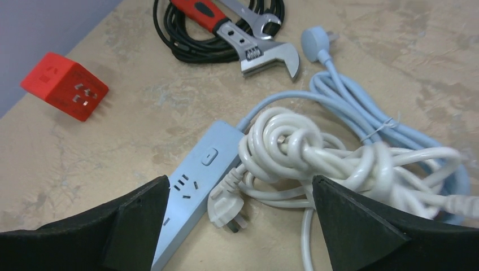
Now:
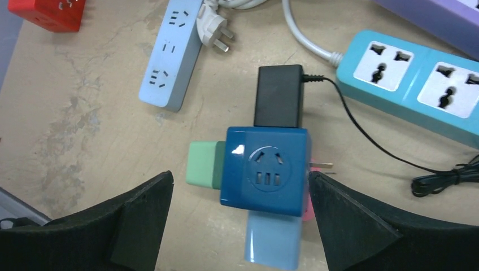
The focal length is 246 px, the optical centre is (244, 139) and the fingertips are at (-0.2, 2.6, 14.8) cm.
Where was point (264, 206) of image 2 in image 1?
out of view
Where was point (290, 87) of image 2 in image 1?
out of view
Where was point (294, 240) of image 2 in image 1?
out of view
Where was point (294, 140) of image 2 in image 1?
out of view
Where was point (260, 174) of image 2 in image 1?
out of view
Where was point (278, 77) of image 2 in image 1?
out of view
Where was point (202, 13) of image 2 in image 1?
[217, 195]
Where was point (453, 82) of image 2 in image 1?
out of view
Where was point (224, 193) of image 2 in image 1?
out of view
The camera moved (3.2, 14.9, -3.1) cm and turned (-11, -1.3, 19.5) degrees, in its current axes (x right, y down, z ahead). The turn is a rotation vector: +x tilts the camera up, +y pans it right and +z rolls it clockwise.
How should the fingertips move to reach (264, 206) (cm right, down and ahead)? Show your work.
Match in image 1: out of view, so can't triangulate
Depth ≈ 16.3 cm
Right of the camera = (x - centre x) × depth / focal length = (264 - 244) × 16.3 / 246 = 1.3 cm
Down from the camera = (y - centre y) × depth / focal length = (206 - 139) × 16.3 / 246 = 4.4 cm
From the fingertips = (right, down, depth) - fingertips = (1.3, 4.4, 16.3) - (-0.2, 2.6, 14.8) = (1.5, 1.8, 1.5) cm
Between the fingers? no
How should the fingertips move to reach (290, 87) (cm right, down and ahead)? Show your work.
Match in image 1: out of view, so can't triangulate
Depth ≈ 18.1 cm
Right of the camera = (x - centre x) × depth / focal length = (290 - 244) × 18.1 / 246 = 3.4 cm
Down from the camera = (y - centre y) × depth / focal length = (87 - 139) × 18.1 / 246 = -3.8 cm
From the fingertips = (right, down, depth) - fingertips = (3.4, -3.8, 18.1) - (-0.2, 2.6, 14.8) = (3.6, -6.4, 3.3) cm
Between the fingers? no
